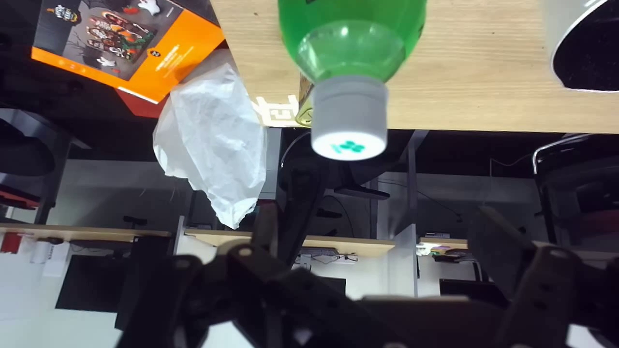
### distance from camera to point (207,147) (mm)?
741 mm

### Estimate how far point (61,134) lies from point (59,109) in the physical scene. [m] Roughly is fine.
0.41 m

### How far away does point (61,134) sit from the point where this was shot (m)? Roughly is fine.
2.66 m

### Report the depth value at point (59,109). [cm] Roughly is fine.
233 cm

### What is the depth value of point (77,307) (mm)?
2444 mm

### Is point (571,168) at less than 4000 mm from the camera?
Yep

